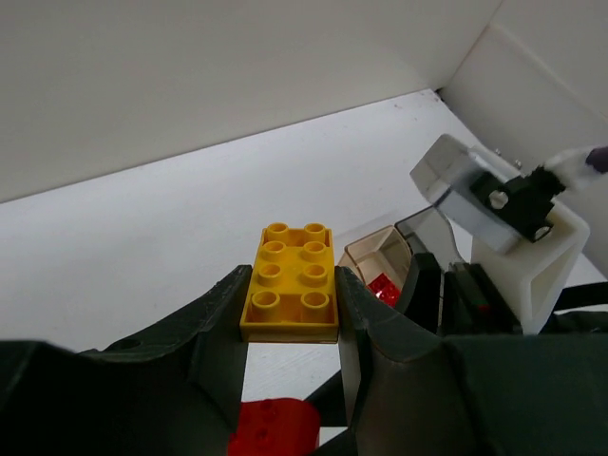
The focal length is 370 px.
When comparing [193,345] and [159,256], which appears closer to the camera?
[193,345]

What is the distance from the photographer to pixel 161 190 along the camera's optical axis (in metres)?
0.493

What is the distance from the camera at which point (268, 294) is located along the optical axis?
12.4cm

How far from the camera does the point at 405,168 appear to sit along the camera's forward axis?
61.9cm

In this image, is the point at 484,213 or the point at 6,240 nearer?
the point at 484,213

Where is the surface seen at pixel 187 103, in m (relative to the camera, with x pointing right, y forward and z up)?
(-0.149, 0.461, 0.162)

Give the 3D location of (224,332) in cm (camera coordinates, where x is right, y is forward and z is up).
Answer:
(-2.2, 9.8, -2.6)

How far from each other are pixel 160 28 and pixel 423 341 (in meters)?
0.407

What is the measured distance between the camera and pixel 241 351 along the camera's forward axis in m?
0.123

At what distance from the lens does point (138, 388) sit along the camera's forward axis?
0.166ft

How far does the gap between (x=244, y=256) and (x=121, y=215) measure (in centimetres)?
16.3

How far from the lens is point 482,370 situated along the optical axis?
3.2 cm

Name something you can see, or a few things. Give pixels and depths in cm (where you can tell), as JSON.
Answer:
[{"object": "red brick", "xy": [383, 288], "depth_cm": 45.1}, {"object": "amber container", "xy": [361, 256]}, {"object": "smoky grey container", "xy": [429, 228], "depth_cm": 53.0}]

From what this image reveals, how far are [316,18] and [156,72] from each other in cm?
20.7

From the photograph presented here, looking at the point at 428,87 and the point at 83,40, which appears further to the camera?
the point at 428,87

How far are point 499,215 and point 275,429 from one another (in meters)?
0.145

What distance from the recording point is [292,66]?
0.502 metres

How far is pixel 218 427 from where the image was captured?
0.300 ft
